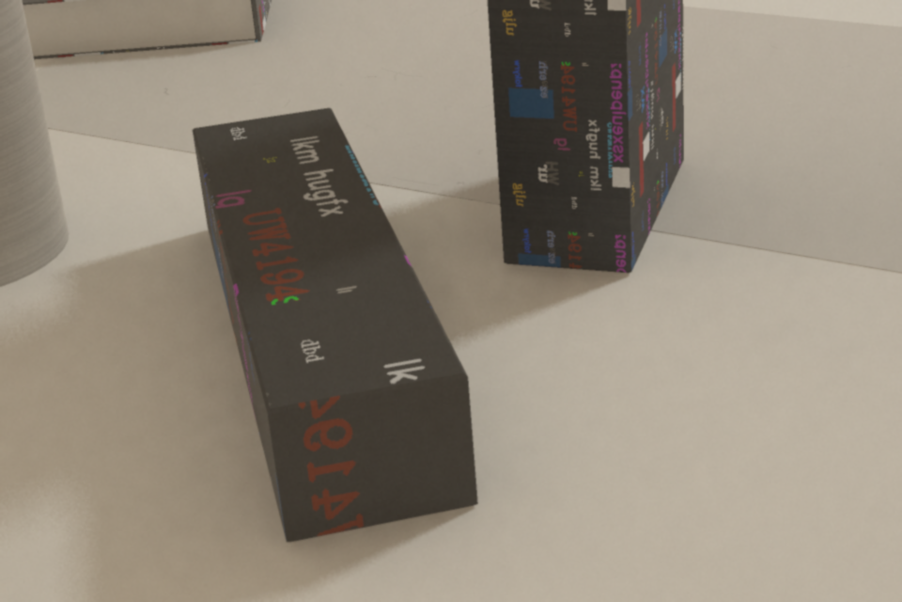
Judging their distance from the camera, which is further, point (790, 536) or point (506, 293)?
point (506, 293)

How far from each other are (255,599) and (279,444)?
0.113 feet

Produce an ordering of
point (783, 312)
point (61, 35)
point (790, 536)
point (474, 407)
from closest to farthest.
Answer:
point (790, 536)
point (474, 407)
point (783, 312)
point (61, 35)

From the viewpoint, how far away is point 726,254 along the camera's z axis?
48.1 cm

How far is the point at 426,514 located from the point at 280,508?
0.034 meters

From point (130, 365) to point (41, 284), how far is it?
6.8 cm

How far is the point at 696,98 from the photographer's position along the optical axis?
23.59 inches

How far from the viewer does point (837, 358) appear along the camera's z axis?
1.381 ft

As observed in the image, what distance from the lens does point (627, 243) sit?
1.536 ft

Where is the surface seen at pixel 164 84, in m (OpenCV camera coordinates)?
(-0.119, -0.090, 0.659)

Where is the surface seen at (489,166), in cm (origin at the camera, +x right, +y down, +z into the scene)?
(1.3, -4.7, 55.4)

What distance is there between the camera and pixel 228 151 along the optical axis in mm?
487

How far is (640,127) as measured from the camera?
1.533 ft

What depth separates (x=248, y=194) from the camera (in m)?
0.456

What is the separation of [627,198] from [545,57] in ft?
0.157

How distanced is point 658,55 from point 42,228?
20.2cm

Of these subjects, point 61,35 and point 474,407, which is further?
point 61,35

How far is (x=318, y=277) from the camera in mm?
405

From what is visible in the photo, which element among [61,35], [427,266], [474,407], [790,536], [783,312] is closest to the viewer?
[790,536]

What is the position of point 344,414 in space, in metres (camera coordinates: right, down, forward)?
(-0.024, 0.025, 0.353)

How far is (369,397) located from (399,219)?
175mm

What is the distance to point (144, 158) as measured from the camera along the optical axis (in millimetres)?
586

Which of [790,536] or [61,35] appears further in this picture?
[61,35]
